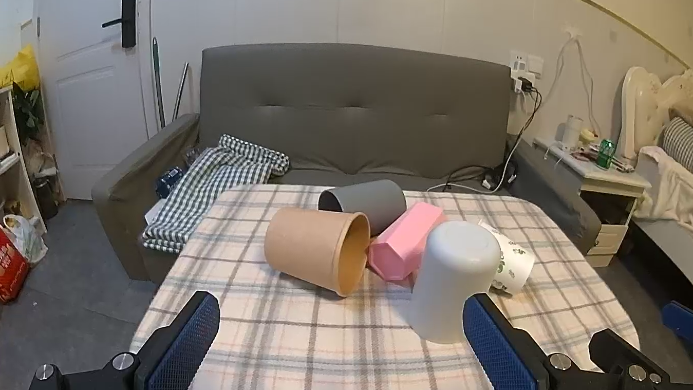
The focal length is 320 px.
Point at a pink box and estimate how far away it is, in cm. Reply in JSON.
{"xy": [396, 253], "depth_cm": 32.5}
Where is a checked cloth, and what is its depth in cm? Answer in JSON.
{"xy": [236, 163], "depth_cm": 98.2}
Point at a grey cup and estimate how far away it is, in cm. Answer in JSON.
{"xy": [381, 200], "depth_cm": 39.7}
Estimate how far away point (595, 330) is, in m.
0.264
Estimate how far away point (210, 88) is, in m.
1.039
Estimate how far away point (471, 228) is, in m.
0.262
